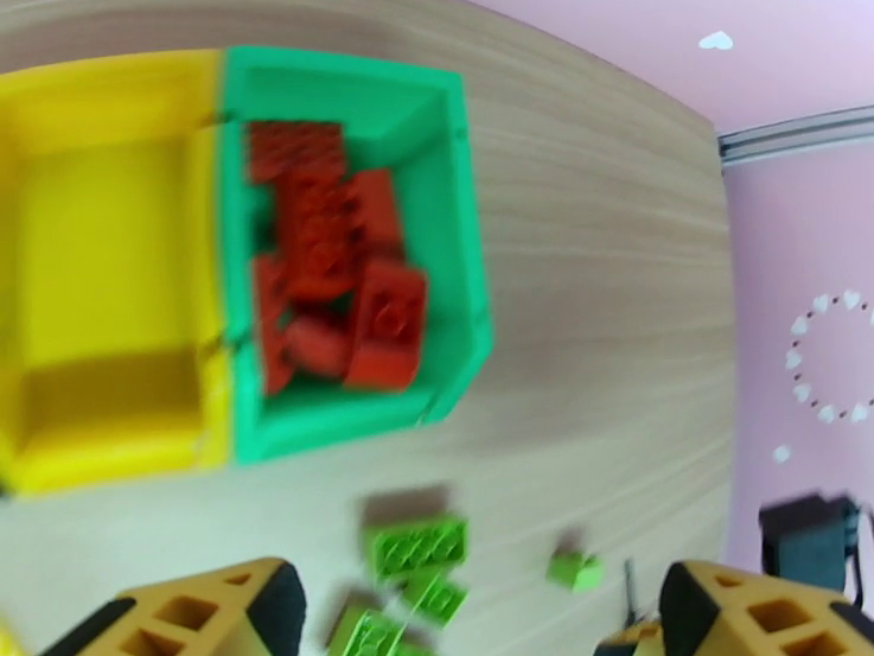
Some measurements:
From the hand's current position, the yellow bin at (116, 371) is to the left.
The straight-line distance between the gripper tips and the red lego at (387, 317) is 158 millimeters.
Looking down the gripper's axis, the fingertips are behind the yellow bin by 110 millimeters.
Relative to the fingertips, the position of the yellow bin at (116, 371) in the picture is higher.
